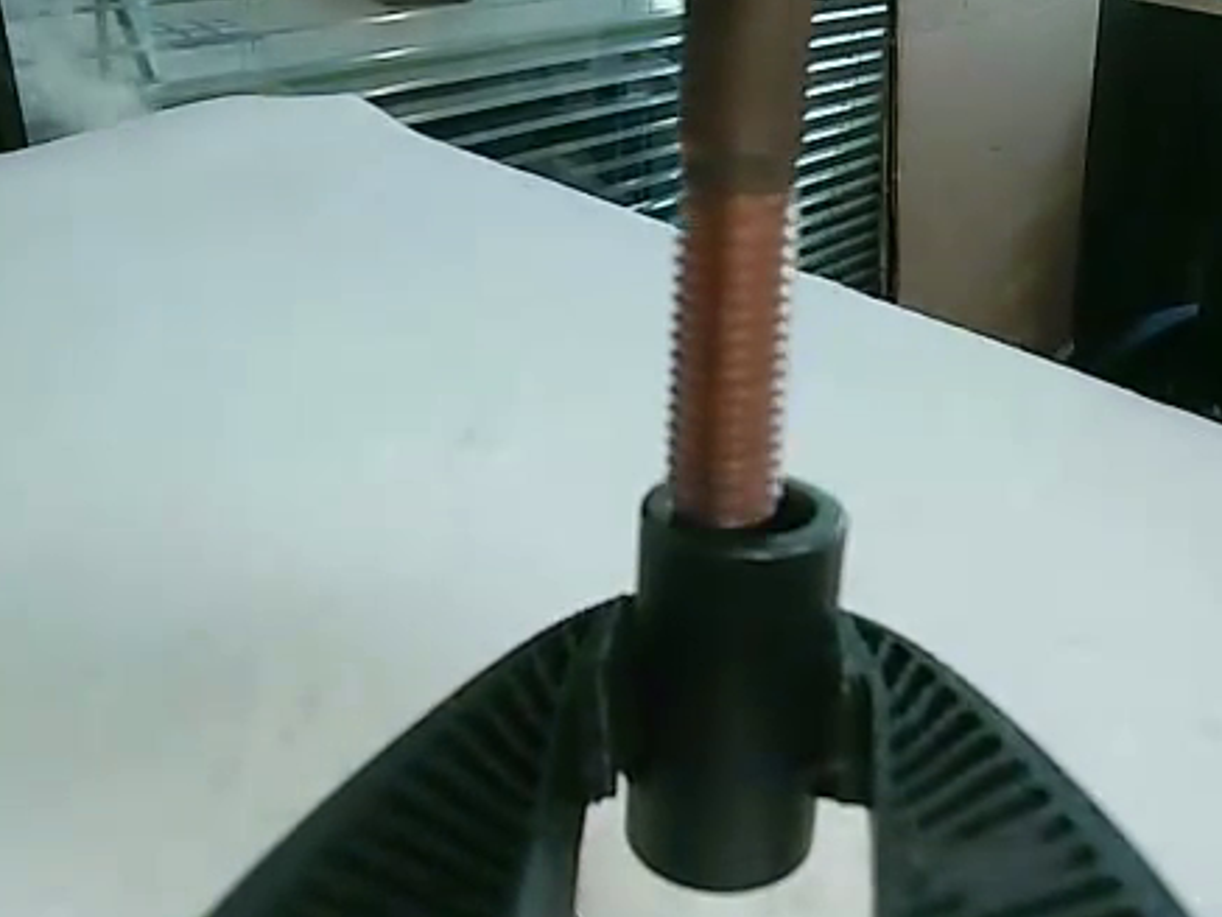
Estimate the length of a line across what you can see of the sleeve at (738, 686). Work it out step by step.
Real size: about 2.3 cm
Edge pixels: (613, 686), (843, 686)
Apparent size = 843 - 613 = 230 px
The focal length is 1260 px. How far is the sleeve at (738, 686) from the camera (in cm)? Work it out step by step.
Depth = focal length * real size / apparent size = 1260 * 2.3 / 230 = 12.6 cm
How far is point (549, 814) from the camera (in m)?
0.101
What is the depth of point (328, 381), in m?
0.474
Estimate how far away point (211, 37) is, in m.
0.849
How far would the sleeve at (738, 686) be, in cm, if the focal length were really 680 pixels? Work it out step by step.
Depth = focal length * real size / apparent size = 680 * 2.3 / 230 = 6.8 cm
